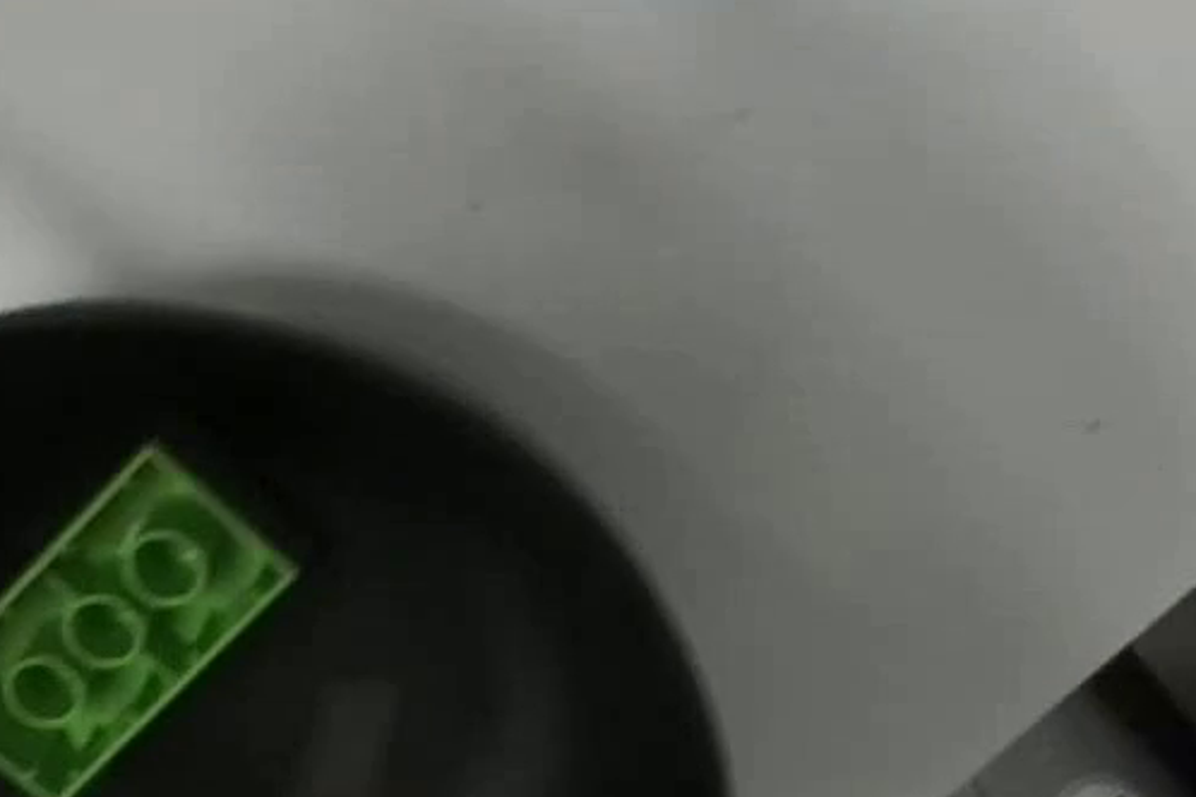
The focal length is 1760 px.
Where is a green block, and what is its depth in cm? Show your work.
Location: (109, 627)
Opposite edges: (32, 565), (174, 702)
Size in pixels = sqrt((174 - 32)^2 + (702 - 565)^2) = 197 px
Actual size ≈ 3.2 cm
Depth = focal length * actual size / size in pixels = 1760 * 3.2 / 197 = 28.6 cm
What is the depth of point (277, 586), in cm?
28.6
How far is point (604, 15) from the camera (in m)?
0.273
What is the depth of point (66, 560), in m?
0.287
